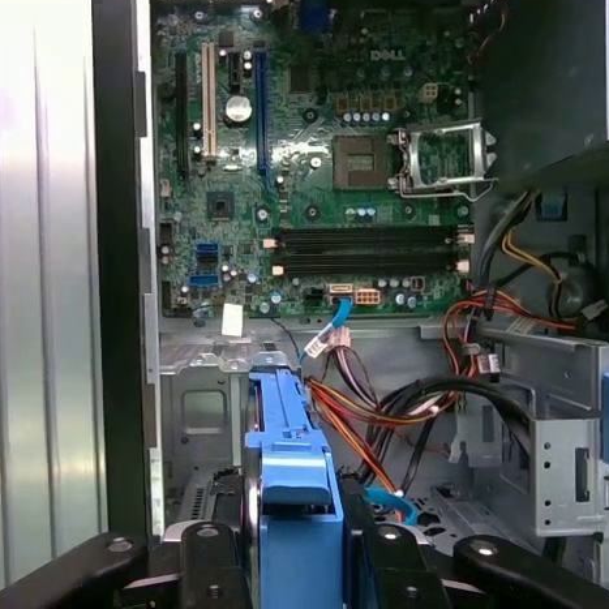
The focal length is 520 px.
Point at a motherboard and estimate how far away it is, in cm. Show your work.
Position in the image: (284, 221)
Opposite edges: (312, 33), (312, 313)
Size in pixels = 313 - 33 = 280 px
Physical size ~ 21.6 cm
Distance from the camera = focal length * physical size / size in pixels = 520 * 21.6 / 280 = 40.1 cm
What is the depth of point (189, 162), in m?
0.395
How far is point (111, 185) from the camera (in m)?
0.244
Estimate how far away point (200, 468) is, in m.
0.416
